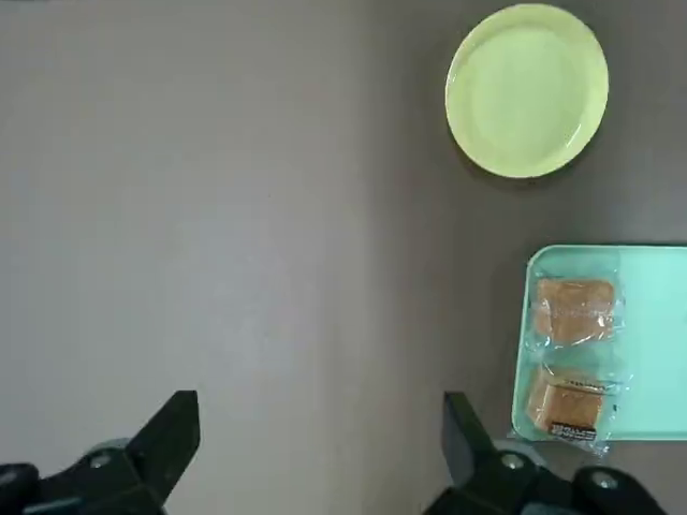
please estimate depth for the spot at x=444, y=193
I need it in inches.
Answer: 20 inches
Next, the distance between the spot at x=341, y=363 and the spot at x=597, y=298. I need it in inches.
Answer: 12 inches
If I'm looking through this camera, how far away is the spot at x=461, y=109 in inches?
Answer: 19 inches
